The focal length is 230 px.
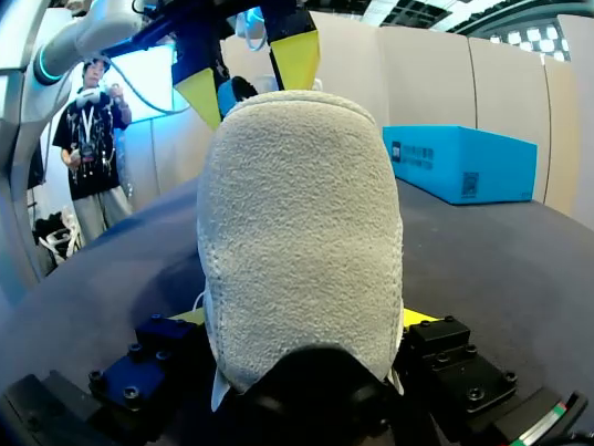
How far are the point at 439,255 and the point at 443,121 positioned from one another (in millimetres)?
1835

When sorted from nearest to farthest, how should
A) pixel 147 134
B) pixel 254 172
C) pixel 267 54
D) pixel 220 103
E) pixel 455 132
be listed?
pixel 254 172 < pixel 220 103 < pixel 455 132 < pixel 267 54 < pixel 147 134

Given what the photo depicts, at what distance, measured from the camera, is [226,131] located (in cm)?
6.2

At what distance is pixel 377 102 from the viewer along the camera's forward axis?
1.534 m

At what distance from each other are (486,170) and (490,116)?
1.766 metres

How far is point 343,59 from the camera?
1.367 m

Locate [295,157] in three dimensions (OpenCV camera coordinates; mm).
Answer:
(0, -17, 58)

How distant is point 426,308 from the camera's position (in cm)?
14.2

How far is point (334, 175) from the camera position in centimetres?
5.9

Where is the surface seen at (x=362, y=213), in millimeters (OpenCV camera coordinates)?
(17, -3, 60)

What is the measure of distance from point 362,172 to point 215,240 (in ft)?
0.148

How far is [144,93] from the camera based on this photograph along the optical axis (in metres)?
1.394

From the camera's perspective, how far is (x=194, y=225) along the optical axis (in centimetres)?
32.9

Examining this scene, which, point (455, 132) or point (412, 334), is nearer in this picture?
point (412, 334)

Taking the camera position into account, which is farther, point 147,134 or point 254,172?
point 147,134

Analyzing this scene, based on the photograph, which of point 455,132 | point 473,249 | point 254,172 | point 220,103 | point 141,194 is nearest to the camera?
point 254,172

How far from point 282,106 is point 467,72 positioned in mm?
2184

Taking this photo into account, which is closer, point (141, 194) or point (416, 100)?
point (416, 100)

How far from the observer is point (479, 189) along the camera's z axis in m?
0.334

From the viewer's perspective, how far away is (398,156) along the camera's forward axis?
0.545 m

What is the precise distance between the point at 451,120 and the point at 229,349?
2.066 m

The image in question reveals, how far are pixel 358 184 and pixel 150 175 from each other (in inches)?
82.60

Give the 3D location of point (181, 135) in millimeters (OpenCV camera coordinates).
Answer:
(-943, -708, 1639)
